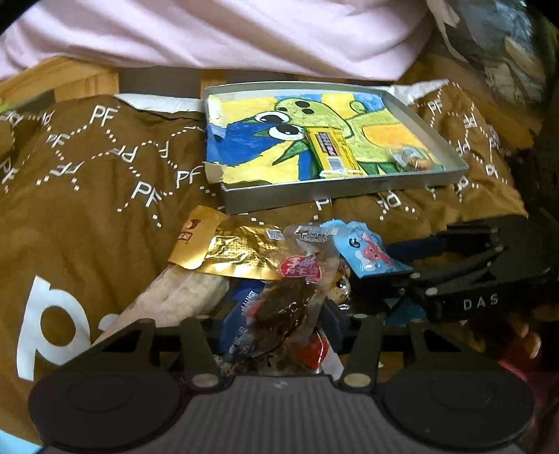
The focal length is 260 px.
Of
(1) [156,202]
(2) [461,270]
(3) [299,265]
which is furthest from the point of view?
(1) [156,202]

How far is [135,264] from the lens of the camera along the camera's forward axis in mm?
179

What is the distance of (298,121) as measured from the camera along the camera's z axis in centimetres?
36.2

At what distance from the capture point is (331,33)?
365 millimetres

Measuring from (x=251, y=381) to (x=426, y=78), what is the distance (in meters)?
0.74

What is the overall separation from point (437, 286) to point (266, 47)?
42.0 cm

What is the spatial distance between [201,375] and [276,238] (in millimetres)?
155

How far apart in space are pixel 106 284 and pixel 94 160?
14.4cm

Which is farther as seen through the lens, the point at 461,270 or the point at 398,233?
the point at 398,233

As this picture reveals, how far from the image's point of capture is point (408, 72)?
482mm

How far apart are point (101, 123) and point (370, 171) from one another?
346 mm

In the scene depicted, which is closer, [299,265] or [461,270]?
[461,270]

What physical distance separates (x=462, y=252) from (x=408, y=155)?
0.17 m

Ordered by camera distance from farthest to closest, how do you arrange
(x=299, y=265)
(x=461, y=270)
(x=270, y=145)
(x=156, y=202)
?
(x=270, y=145) → (x=156, y=202) → (x=299, y=265) → (x=461, y=270)

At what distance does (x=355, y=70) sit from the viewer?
1.389ft

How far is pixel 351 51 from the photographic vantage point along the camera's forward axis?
0.40 metres

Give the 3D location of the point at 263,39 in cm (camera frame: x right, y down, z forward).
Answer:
(-3.0, -32.5, 32.1)

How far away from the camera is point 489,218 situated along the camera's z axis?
178 mm

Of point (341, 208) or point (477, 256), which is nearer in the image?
point (477, 256)

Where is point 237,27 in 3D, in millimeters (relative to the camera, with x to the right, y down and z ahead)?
(-69, -329, 292)

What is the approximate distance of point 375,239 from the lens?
21.9cm

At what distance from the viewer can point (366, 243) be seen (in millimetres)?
207

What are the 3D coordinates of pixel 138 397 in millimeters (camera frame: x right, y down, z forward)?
(-34, 37, 47)
